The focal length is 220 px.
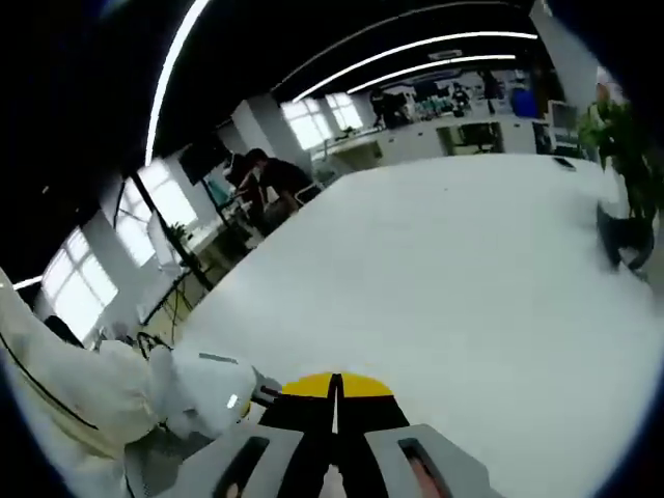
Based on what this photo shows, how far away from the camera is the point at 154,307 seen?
0.554 meters

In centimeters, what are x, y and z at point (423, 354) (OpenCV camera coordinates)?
(11.7, 11.1, 25.0)

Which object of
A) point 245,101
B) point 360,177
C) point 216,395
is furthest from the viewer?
point 245,101

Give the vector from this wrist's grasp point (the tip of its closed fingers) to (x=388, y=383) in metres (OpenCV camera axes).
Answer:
(0.058, 0.088, 0.113)

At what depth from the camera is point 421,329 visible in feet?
0.920

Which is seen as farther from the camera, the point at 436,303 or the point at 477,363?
the point at 436,303

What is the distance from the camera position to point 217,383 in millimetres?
121

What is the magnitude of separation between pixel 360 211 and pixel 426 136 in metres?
2.009

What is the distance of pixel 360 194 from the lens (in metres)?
0.833

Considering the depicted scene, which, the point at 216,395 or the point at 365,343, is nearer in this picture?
the point at 216,395

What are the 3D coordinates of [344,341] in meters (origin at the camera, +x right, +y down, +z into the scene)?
(0.018, 0.113, 0.321)

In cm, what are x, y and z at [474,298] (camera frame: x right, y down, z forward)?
(20.9, 4.5, 27.3)

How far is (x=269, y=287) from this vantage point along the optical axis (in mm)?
549

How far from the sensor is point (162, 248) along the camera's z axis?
67.1 cm

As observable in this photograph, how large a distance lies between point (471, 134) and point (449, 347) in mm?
3328

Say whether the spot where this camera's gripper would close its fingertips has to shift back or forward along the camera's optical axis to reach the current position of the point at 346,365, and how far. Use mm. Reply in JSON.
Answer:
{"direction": "forward", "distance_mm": 159}

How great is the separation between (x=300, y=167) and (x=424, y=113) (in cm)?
260.5

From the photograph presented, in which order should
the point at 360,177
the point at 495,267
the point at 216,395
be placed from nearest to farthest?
the point at 216,395, the point at 495,267, the point at 360,177

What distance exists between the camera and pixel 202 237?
1935 millimetres

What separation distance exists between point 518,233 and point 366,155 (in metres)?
2.946

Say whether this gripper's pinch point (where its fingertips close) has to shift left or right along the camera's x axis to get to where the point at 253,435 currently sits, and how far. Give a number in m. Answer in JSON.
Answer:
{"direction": "left", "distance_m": 0.035}

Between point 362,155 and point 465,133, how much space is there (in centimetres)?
159.8

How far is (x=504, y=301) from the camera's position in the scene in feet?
0.791

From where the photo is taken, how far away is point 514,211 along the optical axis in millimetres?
363

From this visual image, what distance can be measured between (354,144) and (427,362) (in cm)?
293.7

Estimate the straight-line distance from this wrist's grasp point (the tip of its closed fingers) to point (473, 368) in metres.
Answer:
0.184
